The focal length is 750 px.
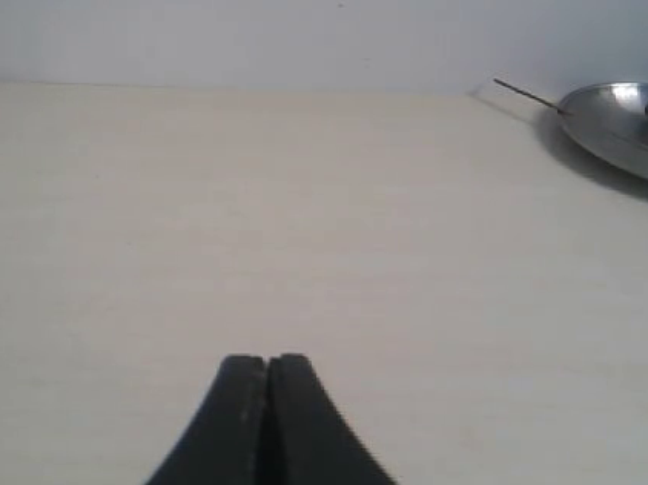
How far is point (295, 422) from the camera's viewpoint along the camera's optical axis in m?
0.095

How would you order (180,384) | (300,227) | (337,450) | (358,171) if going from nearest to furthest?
(337,450)
(180,384)
(300,227)
(358,171)

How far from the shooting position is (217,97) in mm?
646

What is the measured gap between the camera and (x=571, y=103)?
66.1 centimetres

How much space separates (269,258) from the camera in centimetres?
46.1

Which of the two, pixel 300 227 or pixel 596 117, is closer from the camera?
pixel 300 227

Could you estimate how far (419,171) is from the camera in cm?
57.0

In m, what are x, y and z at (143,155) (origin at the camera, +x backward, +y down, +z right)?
(-0.552, -0.064, -0.134)

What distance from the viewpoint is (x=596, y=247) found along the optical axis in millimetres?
503

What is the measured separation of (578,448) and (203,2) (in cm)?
44.0

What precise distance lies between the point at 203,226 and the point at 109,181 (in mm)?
87

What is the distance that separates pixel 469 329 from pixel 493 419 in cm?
6.3

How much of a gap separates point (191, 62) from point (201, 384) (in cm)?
36.2

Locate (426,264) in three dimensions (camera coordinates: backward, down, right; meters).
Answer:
(-0.470, 0.013, 0.062)

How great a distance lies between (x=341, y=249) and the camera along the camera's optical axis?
475 mm

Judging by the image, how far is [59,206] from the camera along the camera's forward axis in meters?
0.487

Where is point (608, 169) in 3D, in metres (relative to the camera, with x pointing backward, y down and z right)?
(-0.598, -0.056, 0.215)

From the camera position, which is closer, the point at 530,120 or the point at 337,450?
the point at 337,450

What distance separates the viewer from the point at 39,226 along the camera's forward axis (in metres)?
0.466

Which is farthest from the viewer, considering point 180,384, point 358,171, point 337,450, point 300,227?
point 358,171

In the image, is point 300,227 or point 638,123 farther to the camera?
point 638,123

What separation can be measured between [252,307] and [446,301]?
0.363 ft

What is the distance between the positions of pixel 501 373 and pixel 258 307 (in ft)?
0.428
